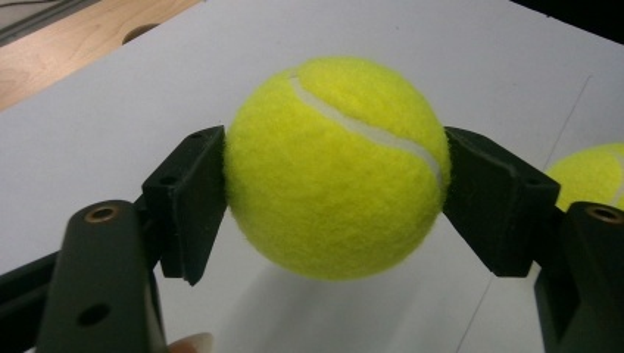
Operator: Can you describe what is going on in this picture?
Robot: A black two-fingered gripper is holding a yellow-green tennis ball between its jaws. Part of a second similar ball shows at the right edge, and a pale surface lies below with some wood-look material in the top left corner.
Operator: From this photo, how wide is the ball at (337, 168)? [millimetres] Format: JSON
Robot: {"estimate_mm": 55}
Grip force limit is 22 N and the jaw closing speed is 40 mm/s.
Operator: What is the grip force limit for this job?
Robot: The grip force limit is 22 N.
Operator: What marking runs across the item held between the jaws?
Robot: A curved whitish seam line runs across it.
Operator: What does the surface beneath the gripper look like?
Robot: It is a flat, plain, pale white or light grey surface with a thin dark line on it.
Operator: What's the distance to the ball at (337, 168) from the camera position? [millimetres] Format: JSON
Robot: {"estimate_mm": 63}
